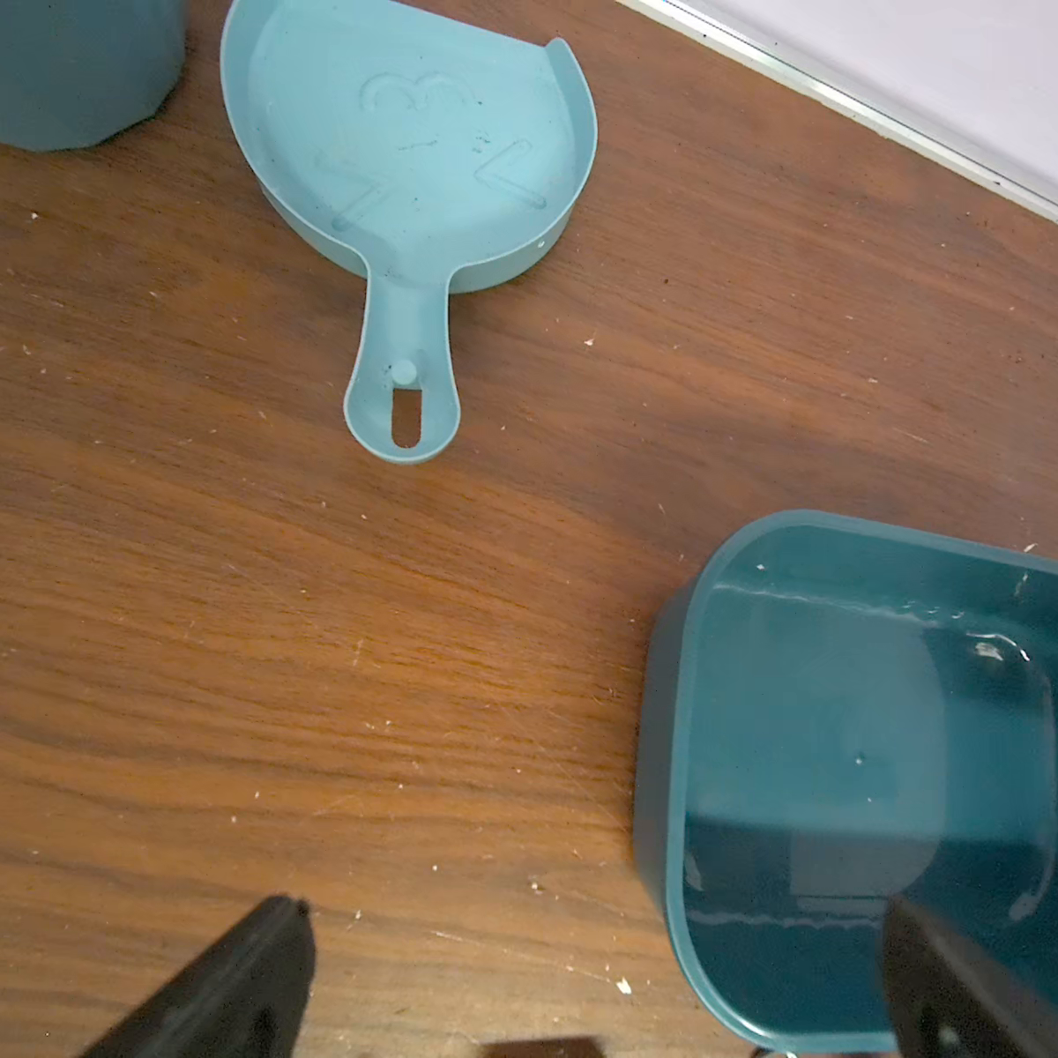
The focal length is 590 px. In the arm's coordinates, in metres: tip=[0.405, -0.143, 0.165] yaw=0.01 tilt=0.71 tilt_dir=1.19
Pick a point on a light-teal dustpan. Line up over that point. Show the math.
Light-teal dustpan: at (412, 126)
Spot straight below the gripper: (471, 768)
Offset right in the image: about -0.033 m
Offset up in the image: about 0.250 m
Image right, in the arm's axes = (cos(yaw), sin(yaw)) = (cos(0.01), sin(0.01)) = (1.000, 0.010)
Image up, in the arm's axes = (-sin(yaw), cos(yaw)) = (-0.010, 1.000)
Move = offset right * image right + offset up * image up = -0.033 * (1.000, 0.010) + 0.250 * (-0.010, 1.000) = (-0.036, 0.250) m
Goal = tip + move = (0.405, -0.143) + (-0.036, 0.250) = (0.369, 0.107) m
Distance to move = sqrt((-0.036)^2 + 0.250^2) = 0.253 m
Lined up before the move (within 0.02 m)? 0.253 >= 0.02, so no
